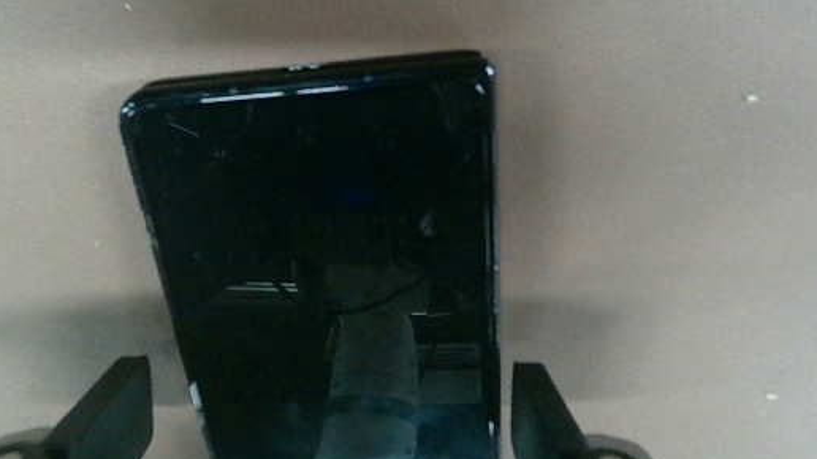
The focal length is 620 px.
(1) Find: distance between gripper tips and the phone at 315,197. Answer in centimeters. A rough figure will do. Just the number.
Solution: 7
